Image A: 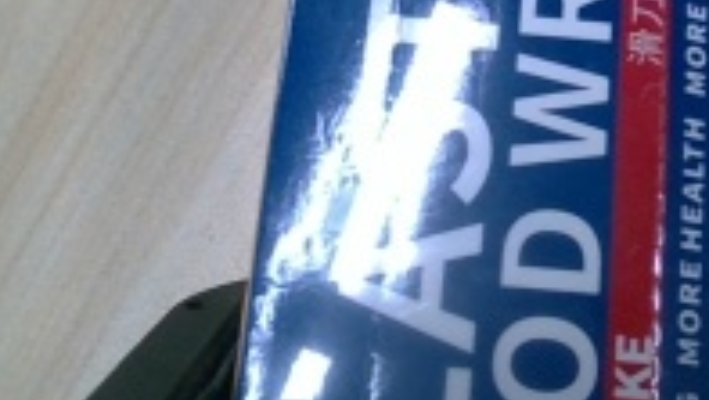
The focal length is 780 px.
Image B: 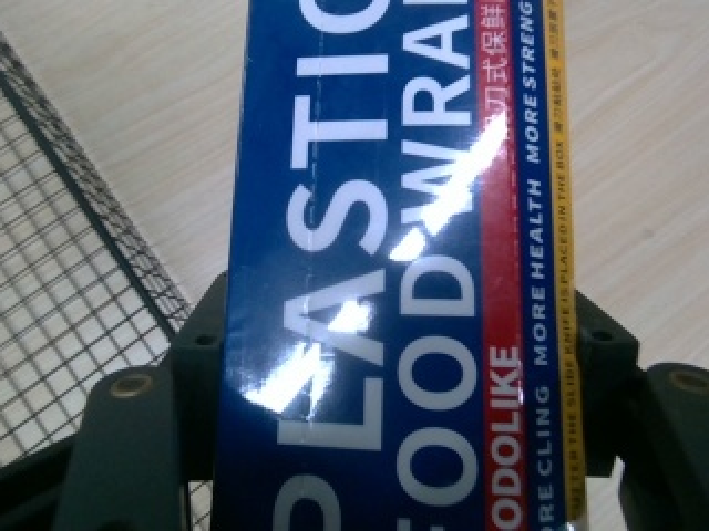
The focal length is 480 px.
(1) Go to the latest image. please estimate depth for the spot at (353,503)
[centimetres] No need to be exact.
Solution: 7 centimeters.
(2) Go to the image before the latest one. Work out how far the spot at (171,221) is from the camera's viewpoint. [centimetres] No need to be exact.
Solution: 13 centimeters.
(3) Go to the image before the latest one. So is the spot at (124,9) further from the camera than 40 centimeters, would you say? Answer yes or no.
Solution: No.
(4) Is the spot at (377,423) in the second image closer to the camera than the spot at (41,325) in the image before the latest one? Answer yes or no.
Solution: Yes.
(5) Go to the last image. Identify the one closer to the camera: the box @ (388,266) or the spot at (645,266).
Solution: The box @ (388,266).
